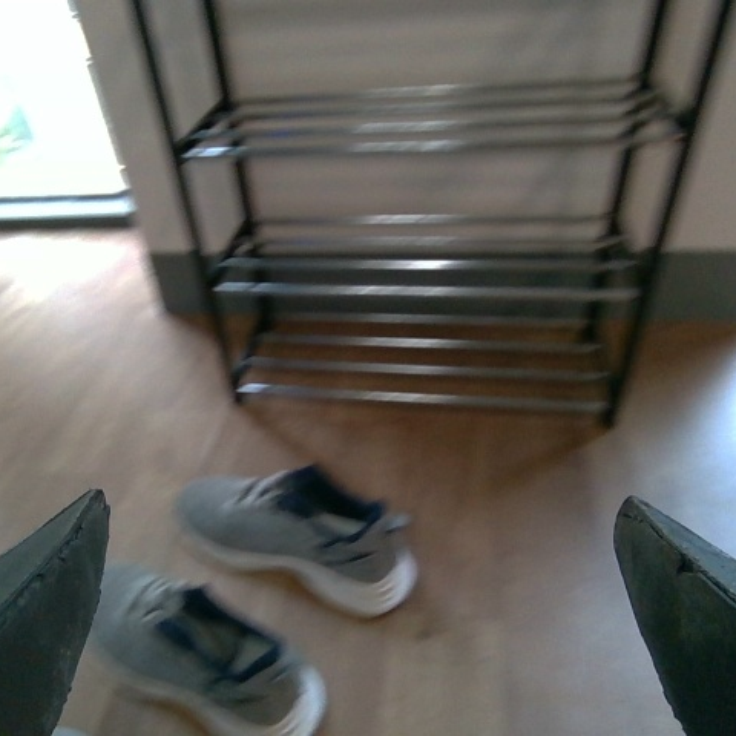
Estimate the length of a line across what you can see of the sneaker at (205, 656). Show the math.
Real size ≈ 9.1 cm
Edge pixels: (178, 705), (231, 613)
Apparent size = √((231 - 178)² + (705 - 613)²) = 106 px
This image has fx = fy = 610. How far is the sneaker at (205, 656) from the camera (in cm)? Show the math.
Depth = focal length × real size / apparent size = 610 × 9.1 / 106 = 52.4 cm
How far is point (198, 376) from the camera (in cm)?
93.1
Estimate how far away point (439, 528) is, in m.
0.682
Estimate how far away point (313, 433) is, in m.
0.811
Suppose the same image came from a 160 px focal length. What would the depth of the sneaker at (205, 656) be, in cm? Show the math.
Depth = focal length × real size / apparent size = 160 × 9.1 / 106 = 13.7 cm
